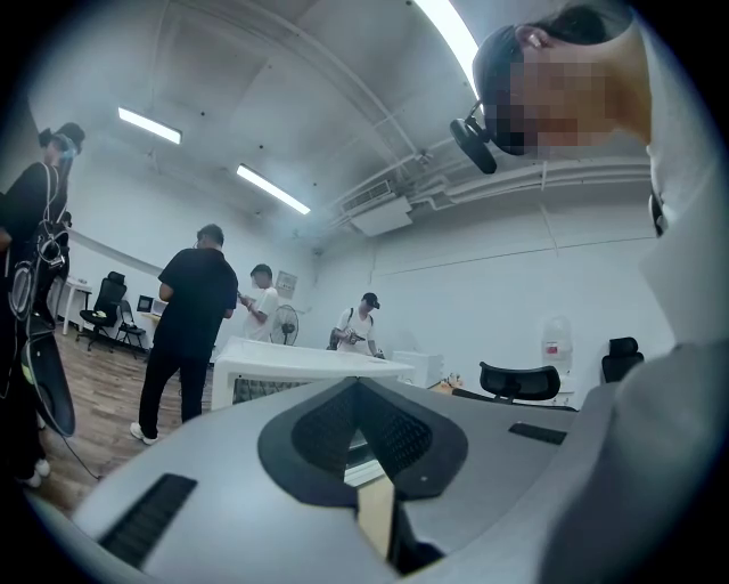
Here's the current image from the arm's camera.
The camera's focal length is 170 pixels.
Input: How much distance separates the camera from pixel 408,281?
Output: I'd say 259.4 cm.
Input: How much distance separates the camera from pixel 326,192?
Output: I'd say 285.8 cm.
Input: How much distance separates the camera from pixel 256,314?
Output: I'd say 160.5 cm.
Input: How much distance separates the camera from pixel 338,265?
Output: I'd say 385.8 cm.
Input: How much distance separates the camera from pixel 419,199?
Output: I'd say 206.1 cm.
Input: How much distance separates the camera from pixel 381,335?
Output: I'd say 263.1 cm.
